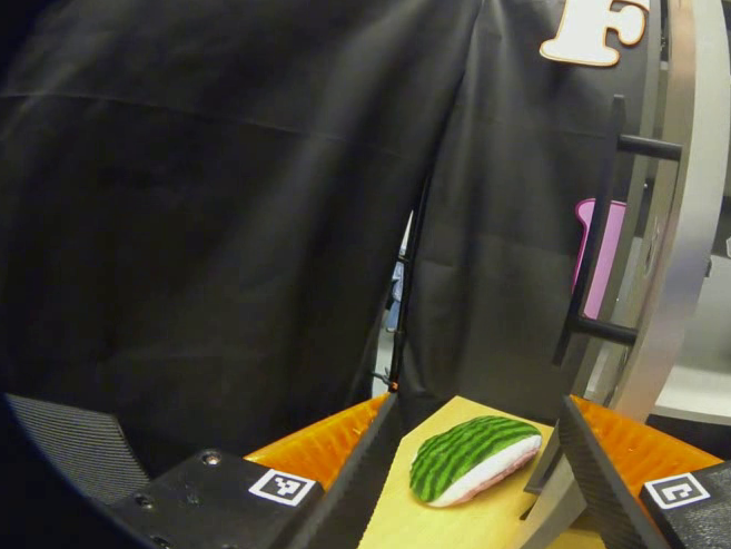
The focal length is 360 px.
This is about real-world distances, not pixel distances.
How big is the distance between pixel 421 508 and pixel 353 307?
0.45m

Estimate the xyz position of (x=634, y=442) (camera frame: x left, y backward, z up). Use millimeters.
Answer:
(-79, -79, -66)

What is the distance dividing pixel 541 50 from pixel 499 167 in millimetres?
361

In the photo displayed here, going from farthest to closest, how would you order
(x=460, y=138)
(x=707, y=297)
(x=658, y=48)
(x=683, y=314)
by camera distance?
(x=460, y=138), (x=707, y=297), (x=658, y=48), (x=683, y=314)

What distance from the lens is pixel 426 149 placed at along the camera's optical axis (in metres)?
0.73

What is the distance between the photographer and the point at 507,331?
0.76 metres

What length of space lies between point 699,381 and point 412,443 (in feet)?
1.86

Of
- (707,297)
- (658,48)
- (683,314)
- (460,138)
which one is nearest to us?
(683,314)

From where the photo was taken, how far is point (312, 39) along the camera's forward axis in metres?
0.43

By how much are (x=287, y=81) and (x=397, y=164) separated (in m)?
0.32

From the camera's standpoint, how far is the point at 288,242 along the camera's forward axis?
21.74 inches

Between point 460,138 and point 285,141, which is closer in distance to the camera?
point 285,141

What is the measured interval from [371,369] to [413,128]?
2.091ft

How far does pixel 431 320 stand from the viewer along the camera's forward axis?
32.54 inches

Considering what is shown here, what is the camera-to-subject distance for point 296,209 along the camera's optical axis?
21.33 inches

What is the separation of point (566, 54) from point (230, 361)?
0.97 metres

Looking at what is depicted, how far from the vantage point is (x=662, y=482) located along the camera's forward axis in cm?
5.0

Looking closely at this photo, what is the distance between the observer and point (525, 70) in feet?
2.15

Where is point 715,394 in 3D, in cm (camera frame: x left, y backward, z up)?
(-40.2, -25.2, -19.1)

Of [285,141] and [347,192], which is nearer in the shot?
[285,141]

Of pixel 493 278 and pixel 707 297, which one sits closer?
pixel 707 297

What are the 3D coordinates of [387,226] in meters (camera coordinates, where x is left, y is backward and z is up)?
(-0.044, -0.725, 0.110)

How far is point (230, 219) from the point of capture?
0.47m
